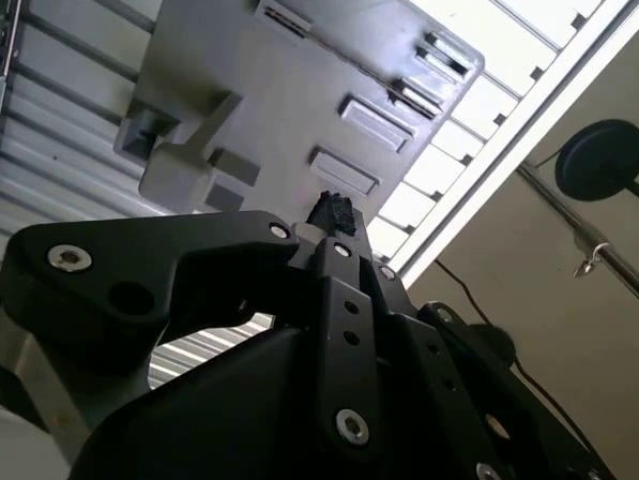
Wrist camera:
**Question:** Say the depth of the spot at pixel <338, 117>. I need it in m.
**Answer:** From the lens, the spot at pixel <338, 117> is about 0.325m away.

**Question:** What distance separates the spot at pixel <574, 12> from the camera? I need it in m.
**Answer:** From where the picture was taken, the spot at pixel <574, 12> is about 0.291m away.

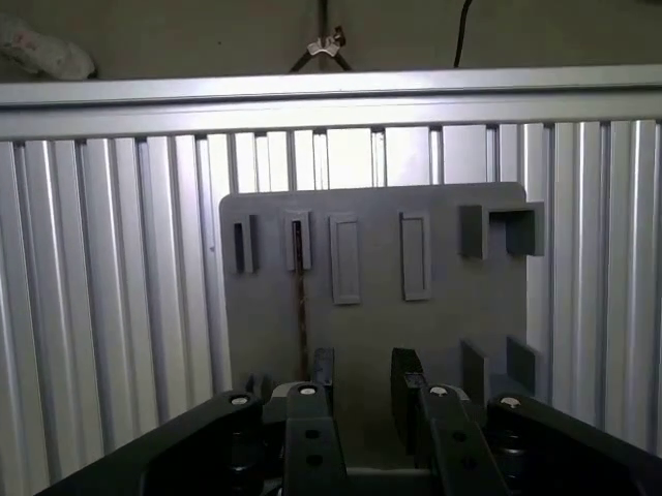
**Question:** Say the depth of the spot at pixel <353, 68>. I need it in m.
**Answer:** From the lens, the spot at pixel <353, 68> is about 1.031m away.

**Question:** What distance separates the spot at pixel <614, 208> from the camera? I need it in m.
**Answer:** From where the picture was taken, the spot at pixel <614, 208> is about 0.285m away.

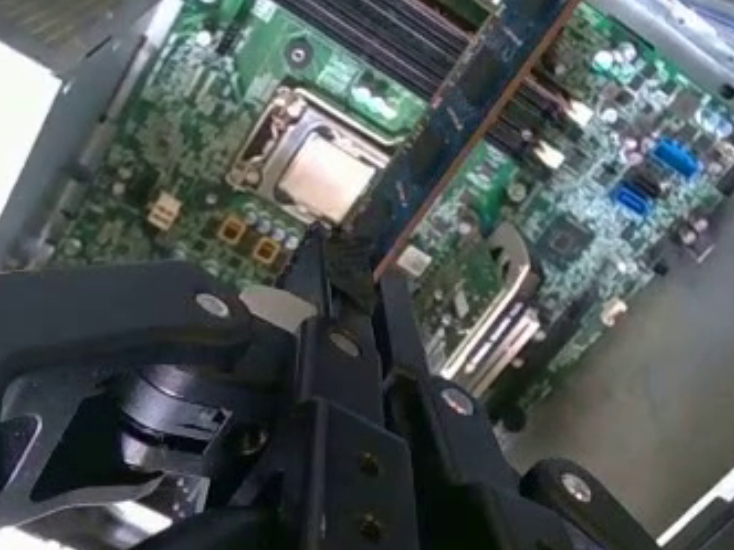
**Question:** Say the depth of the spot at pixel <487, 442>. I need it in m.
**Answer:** From the lens, the spot at pixel <487, 442> is about 0.117m away.

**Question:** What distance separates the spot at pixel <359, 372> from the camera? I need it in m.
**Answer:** From where the picture was taken, the spot at pixel <359, 372> is about 0.115m away.

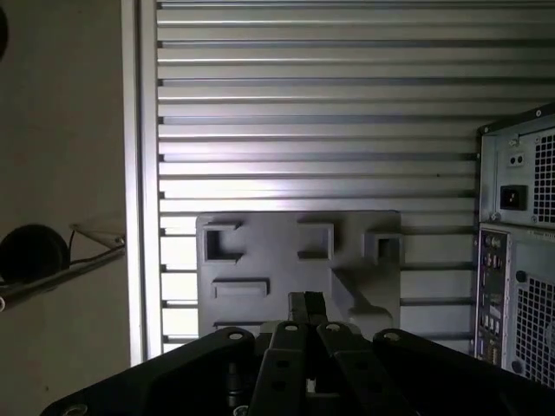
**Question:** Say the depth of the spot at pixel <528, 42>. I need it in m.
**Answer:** From the lens, the spot at pixel <528, 42> is about 0.354m away.

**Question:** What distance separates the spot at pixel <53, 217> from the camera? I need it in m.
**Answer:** From where the picture was taken, the spot at pixel <53, 217> is about 1.166m away.

